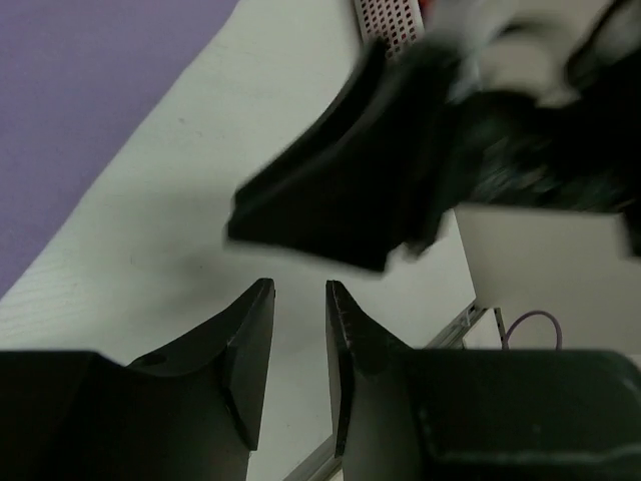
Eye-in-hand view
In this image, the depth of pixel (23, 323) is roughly 206 millimeters.
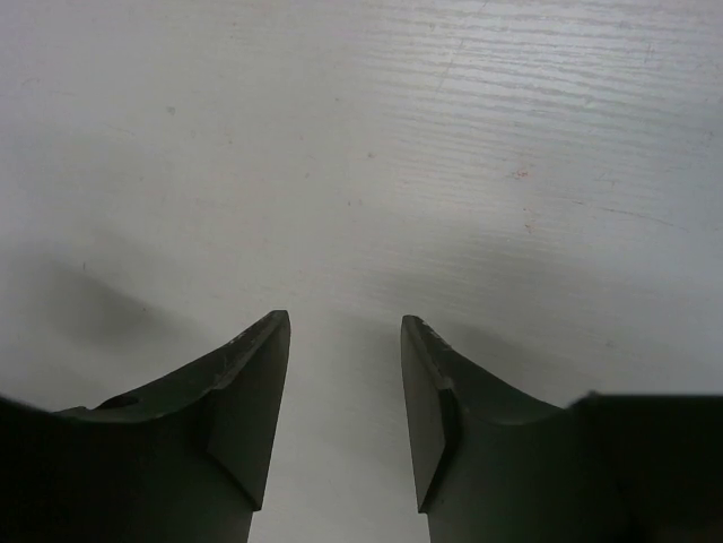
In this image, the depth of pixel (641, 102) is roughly 160 millimeters.
